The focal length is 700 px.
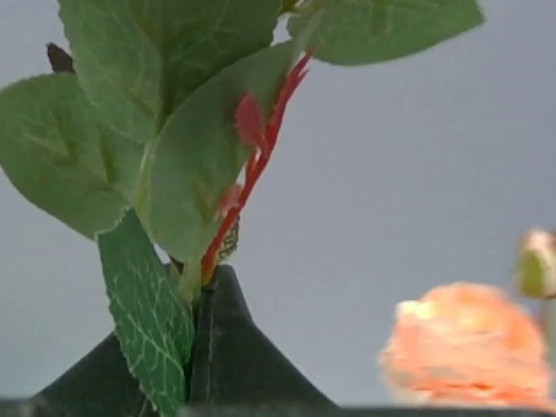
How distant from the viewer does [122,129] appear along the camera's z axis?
0.324ft

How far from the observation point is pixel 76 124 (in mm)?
99

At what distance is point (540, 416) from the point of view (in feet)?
0.115

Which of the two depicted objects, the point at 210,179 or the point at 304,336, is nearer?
the point at 210,179

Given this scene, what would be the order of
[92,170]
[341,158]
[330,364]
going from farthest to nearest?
1. [330,364]
2. [341,158]
3. [92,170]

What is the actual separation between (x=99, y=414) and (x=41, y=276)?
64.7 cm

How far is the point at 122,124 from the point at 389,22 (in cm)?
4.7

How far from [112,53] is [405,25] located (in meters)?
0.049

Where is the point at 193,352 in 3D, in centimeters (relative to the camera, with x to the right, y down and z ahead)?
(-1.2, 2.0, 9.6)

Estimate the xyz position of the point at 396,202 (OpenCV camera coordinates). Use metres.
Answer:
(0.096, -0.005, 0.580)

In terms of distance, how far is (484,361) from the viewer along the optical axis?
11.17 inches

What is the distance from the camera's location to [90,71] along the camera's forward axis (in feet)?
0.311

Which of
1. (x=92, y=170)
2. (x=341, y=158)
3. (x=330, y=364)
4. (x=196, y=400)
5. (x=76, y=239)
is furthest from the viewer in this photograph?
(x=330, y=364)

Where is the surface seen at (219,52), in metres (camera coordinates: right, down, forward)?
(-0.008, -0.022, 0.097)

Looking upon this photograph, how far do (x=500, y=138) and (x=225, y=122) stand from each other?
0.474 meters

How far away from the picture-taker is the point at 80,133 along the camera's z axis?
0.327 ft

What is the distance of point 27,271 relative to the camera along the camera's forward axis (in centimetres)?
67.9

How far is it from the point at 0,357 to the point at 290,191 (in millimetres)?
409

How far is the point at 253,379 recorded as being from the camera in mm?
86

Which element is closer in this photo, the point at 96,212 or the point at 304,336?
the point at 96,212

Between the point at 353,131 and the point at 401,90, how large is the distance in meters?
0.049

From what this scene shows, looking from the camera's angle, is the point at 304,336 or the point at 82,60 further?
the point at 304,336

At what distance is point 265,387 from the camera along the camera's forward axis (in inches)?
3.29
